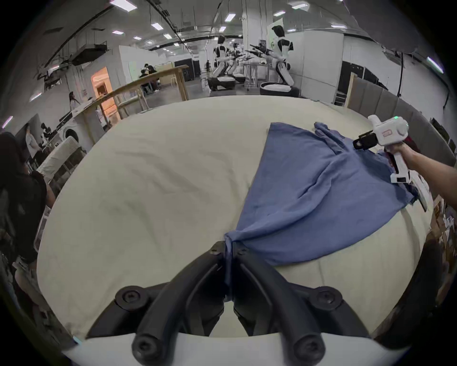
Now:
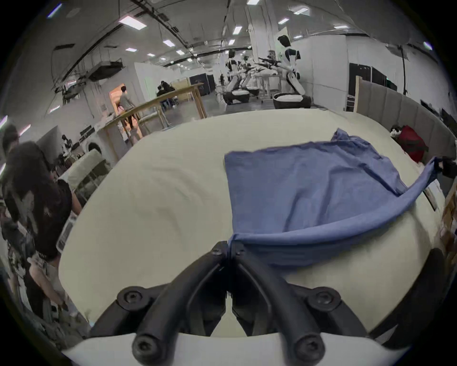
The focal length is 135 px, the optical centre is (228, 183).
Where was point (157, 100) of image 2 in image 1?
[138, 82]
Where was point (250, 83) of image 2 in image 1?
[236, 70]
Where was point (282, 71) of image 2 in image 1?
[272, 60]
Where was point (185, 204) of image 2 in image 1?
[159, 197]
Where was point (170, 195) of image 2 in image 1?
[142, 185]
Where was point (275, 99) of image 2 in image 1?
[263, 87]
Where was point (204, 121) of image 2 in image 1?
[186, 103]
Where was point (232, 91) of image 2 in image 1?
[217, 77]
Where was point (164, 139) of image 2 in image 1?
[141, 121]
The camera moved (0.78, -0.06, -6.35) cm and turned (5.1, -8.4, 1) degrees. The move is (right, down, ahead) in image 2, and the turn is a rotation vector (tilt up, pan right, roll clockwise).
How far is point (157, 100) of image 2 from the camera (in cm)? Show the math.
Same point in image 1: (138, 82)
Lens distortion: too large to triangulate
Depth: about 132.2 cm
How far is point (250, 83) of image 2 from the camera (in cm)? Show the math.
Same point in image 1: (236, 70)
Lens distortion: too large to triangulate
Depth: about 381.6 cm
